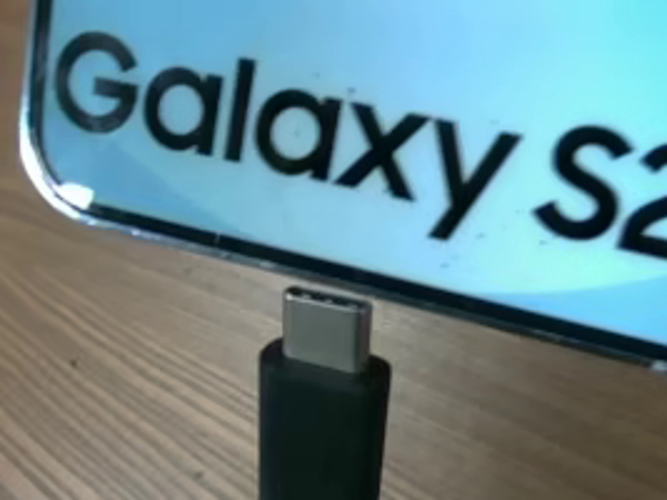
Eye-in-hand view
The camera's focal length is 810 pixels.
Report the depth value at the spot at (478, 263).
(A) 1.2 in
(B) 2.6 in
B
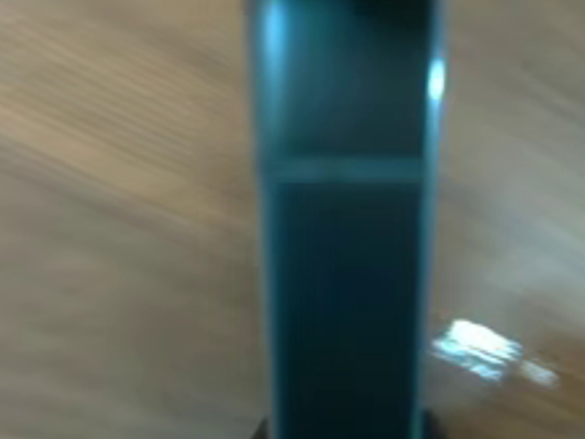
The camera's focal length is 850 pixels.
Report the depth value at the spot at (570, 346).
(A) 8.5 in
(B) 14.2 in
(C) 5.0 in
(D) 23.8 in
B
